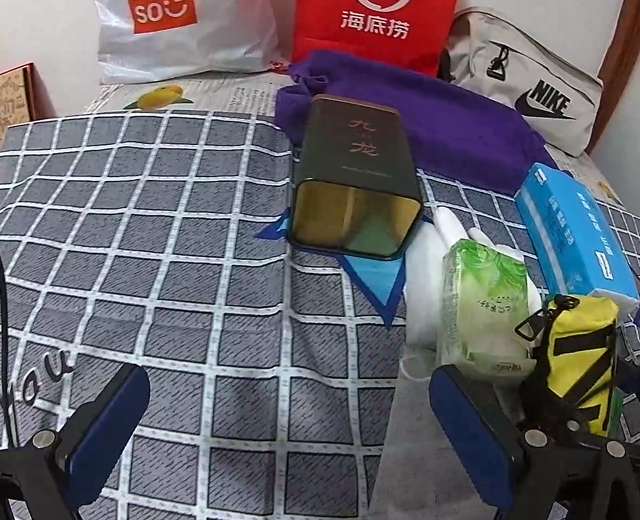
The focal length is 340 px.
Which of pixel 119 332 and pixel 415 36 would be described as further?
pixel 415 36

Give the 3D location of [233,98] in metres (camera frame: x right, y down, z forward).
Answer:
(-0.099, -0.194, 0.357)

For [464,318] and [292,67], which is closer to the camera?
[464,318]

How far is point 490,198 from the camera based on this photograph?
31.3 centimetres

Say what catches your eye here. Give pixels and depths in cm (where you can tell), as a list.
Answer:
- clear plastic bag (427, 465)
- purple towel (449, 133)
- dark tin (356, 182): 19.0 cm
- grey checked bedspread (187, 274): 20.3 cm

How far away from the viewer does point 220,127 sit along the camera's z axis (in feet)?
0.943

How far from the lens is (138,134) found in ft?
0.882

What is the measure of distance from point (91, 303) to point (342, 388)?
16.2 cm

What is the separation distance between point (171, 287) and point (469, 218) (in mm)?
249

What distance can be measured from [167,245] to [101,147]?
5.88 inches

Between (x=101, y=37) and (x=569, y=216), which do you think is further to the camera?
(x=101, y=37)

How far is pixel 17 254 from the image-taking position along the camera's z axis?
7.03 inches

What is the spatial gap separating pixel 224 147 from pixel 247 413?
0.220m

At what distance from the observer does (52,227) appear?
20.3 centimetres

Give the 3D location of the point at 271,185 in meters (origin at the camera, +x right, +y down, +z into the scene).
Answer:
(-0.038, -0.060, 0.261)

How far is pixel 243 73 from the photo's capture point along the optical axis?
40.7 cm

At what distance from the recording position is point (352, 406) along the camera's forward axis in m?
0.171

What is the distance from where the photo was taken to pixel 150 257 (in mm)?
206
